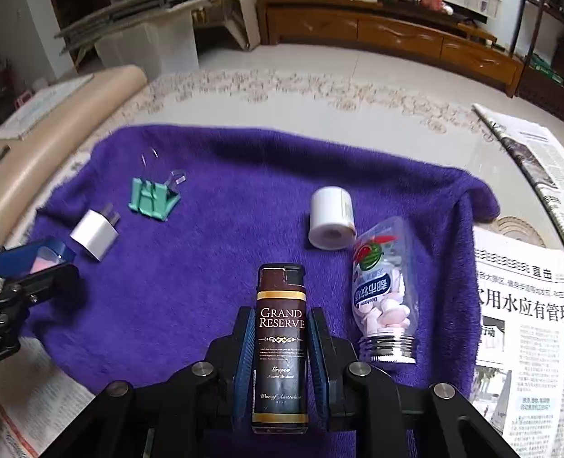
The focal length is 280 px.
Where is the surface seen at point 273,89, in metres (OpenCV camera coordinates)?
(-0.012, -0.189, 0.345)

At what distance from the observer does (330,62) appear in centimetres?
143.5

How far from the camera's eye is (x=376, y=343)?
0.121 metres

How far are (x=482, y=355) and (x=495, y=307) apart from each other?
39 mm

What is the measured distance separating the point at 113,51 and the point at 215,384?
1704mm

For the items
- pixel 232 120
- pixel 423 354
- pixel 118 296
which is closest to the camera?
pixel 423 354

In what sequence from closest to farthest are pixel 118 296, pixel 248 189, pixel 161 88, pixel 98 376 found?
1. pixel 98 376
2. pixel 118 296
3. pixel 248 189
4. pixel 161 88

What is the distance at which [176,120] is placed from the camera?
317 mm

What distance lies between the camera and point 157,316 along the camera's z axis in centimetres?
16.2

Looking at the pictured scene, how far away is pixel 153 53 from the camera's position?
1.080 m

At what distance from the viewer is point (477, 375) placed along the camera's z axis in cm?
12.7

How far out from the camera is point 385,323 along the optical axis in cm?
12.4

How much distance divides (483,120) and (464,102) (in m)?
1.251

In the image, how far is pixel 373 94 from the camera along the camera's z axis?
32.7 centimetres

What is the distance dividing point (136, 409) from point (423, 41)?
6.646 ft

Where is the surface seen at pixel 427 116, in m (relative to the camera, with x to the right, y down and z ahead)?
(0.180, -0.143, 0.296)

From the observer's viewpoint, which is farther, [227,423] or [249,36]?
[249,36]

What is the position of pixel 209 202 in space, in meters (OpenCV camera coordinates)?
(-0.057, -0.021, 0.216)

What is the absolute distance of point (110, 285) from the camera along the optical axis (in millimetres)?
177

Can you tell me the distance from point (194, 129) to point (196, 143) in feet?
0.042

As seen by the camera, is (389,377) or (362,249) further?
(362,249)

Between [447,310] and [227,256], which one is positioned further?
[227,256]

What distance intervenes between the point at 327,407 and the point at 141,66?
164.5 centimetres
